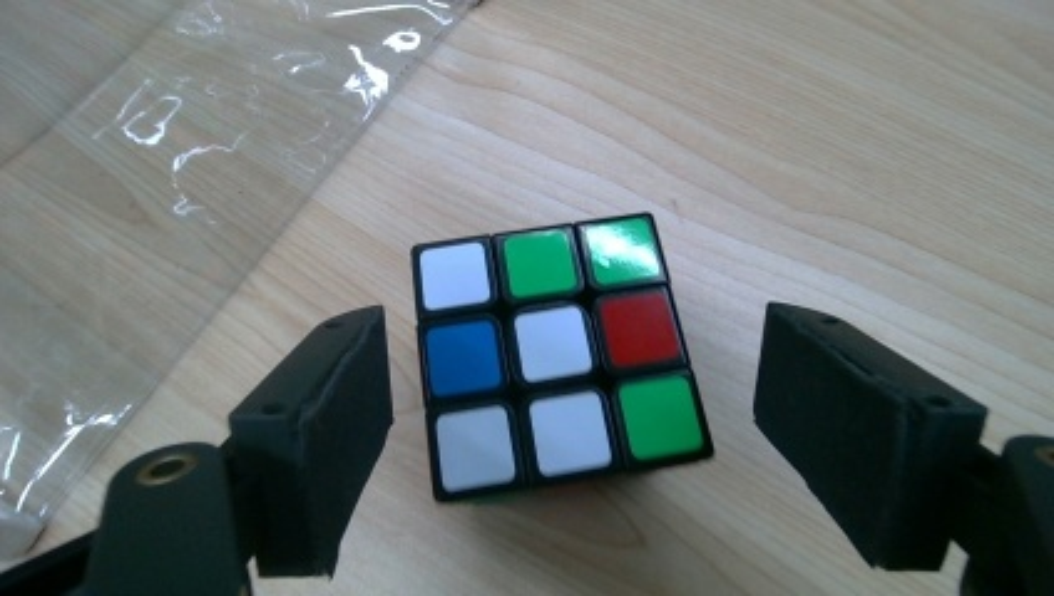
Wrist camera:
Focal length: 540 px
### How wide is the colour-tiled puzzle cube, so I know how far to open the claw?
It's about 54 millimetres across.

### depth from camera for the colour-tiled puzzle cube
Maybe 110 millimetres.

